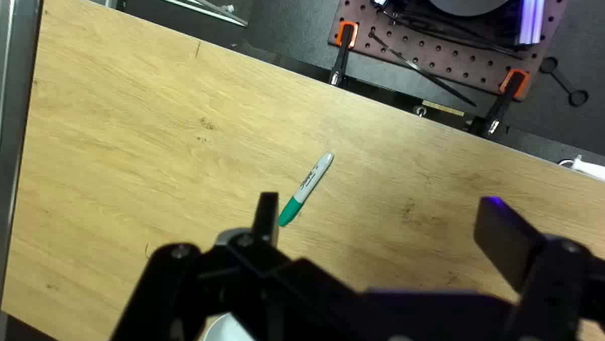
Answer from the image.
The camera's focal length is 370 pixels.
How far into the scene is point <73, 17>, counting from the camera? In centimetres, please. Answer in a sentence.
From the viewpoint of this photo, point <73, 17> is 61.5cm away.
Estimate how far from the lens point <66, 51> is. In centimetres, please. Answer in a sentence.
The picture puts point <66, 51> at a depth of 62.9cm.
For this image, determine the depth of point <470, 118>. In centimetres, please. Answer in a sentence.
The camera sees point <470, 118> at a depth of 57.1cm.
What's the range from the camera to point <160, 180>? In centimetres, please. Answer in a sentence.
From the lens, point <160, 180> is about 62.5cm away.
